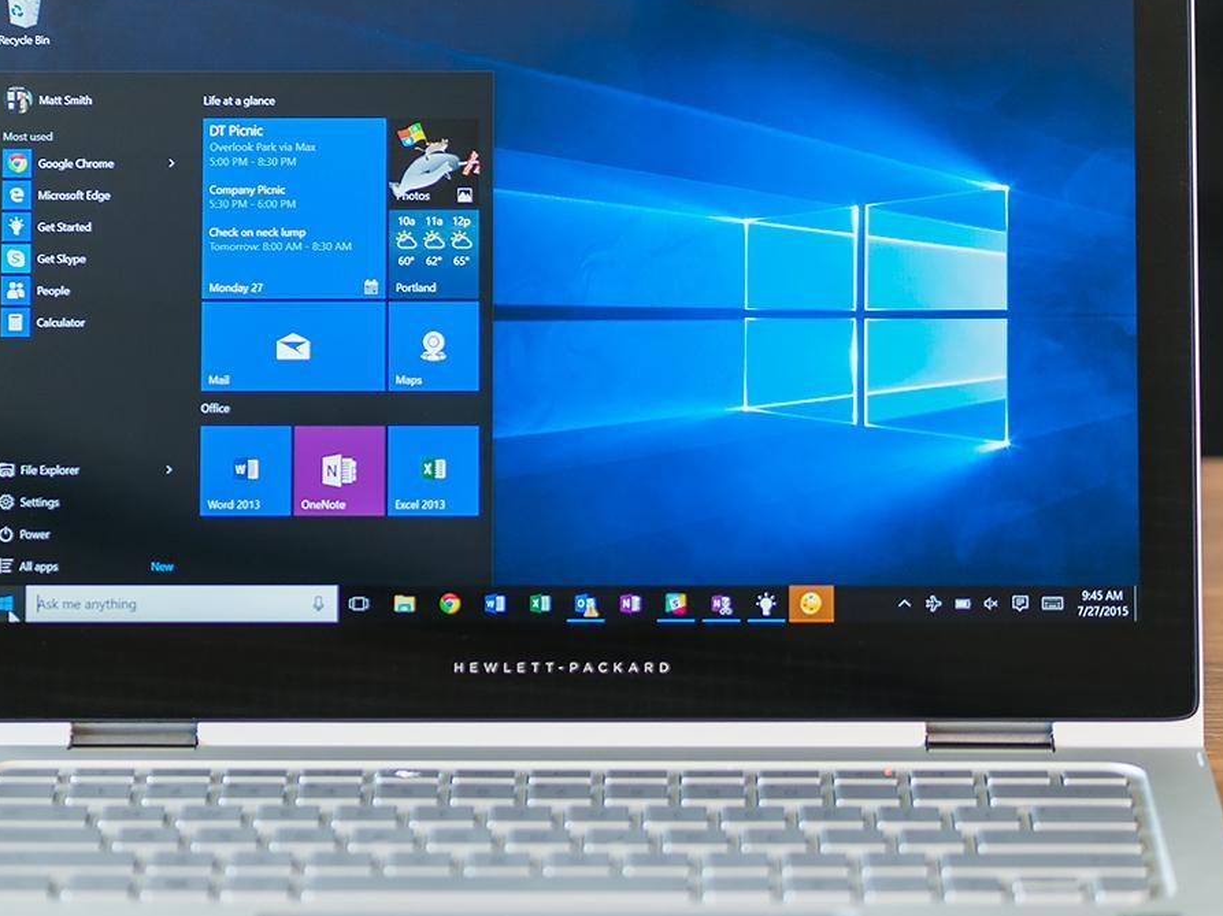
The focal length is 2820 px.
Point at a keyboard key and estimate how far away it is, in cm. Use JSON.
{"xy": [500, 887], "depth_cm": 65.6}
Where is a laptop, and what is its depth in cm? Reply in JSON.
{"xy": [559, 477], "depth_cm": 72.9}
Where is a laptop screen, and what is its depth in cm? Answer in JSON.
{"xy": [563, 310], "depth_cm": 73.2}
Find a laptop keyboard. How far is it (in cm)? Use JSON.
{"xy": [559, 830], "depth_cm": 67.6}
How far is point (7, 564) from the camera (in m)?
0.72
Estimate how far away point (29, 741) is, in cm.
71.8
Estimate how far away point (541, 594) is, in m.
0.73
